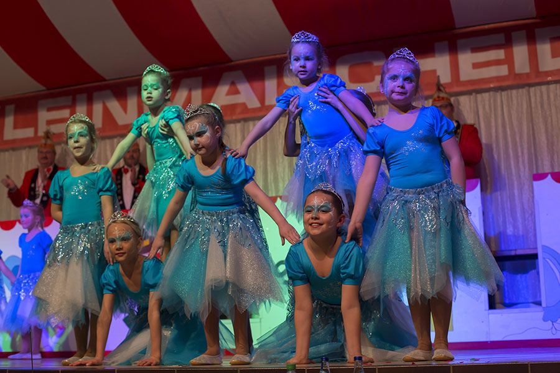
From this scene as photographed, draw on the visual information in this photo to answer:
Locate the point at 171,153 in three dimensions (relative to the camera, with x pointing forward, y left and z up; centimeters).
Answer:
(380, 66, 20)

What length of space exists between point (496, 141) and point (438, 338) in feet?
10.9

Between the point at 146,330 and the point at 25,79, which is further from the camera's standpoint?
the point at 25,79

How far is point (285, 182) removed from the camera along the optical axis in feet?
20.8

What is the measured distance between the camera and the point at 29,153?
23.8ft

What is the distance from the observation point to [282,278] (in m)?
3.29

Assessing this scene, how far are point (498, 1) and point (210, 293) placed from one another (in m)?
3.70

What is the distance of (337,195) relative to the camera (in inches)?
113

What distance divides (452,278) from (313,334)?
0.73 m

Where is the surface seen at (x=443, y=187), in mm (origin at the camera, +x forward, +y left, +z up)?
(2840, -742, -4)

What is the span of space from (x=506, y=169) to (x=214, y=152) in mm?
3279

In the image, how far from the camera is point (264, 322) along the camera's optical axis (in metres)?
4.37

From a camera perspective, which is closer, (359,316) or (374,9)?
(359,316)

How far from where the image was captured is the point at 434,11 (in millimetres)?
5336

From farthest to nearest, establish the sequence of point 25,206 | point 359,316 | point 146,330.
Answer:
1. point 25,206
2. point 146,330
3. point 359,316

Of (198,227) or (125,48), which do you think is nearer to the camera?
(198,227)

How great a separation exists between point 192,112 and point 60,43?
3.45 meters

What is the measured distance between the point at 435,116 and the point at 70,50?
4.43m

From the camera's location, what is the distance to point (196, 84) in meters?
6.49

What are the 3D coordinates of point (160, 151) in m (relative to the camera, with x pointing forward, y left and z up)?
(3.82, 0.73, 0.21)

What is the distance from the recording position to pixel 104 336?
3.27 m

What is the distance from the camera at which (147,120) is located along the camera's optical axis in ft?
12.9

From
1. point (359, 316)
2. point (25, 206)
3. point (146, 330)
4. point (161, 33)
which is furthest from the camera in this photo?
point (161, 33)
